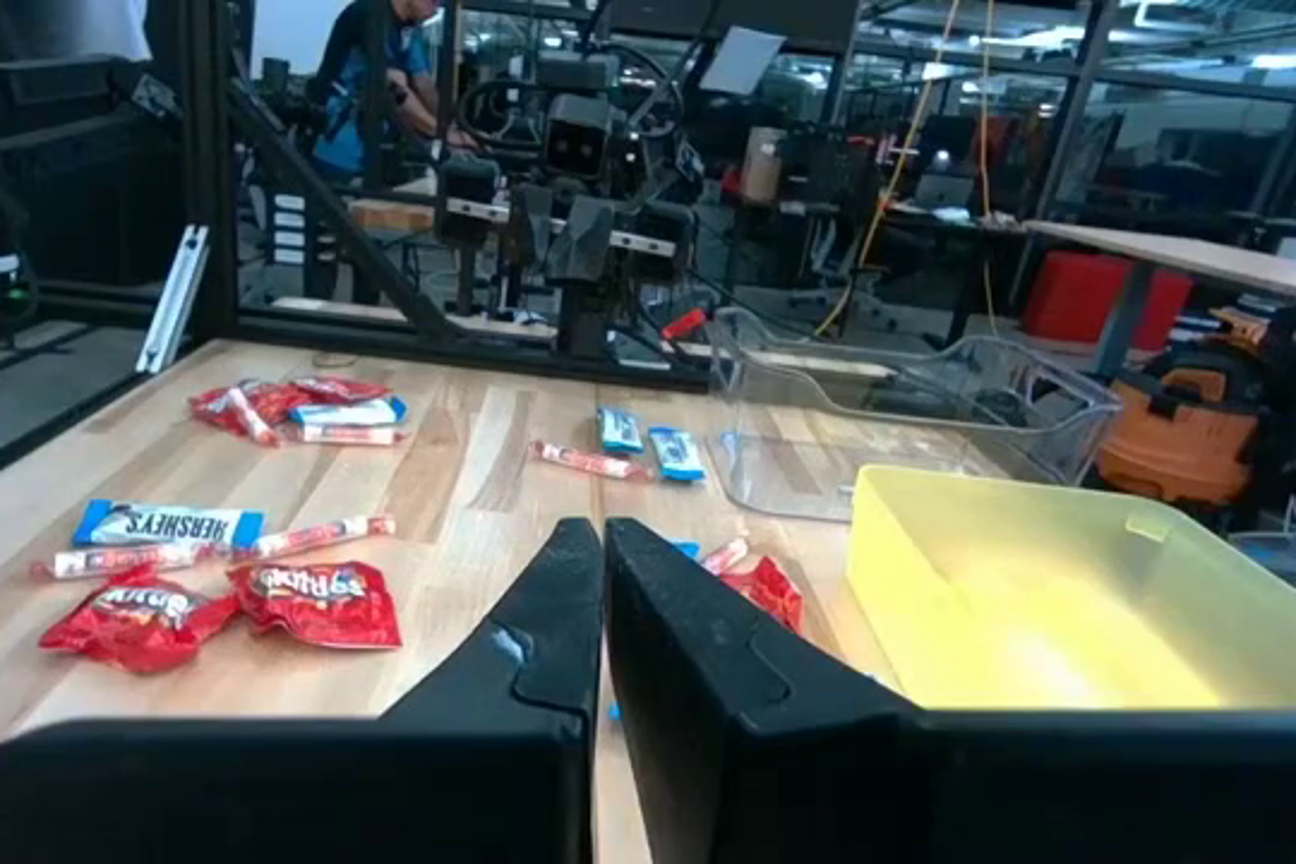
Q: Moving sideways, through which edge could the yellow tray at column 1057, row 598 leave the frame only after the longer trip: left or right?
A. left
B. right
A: A
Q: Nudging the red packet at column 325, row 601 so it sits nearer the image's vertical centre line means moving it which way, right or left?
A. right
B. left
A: A
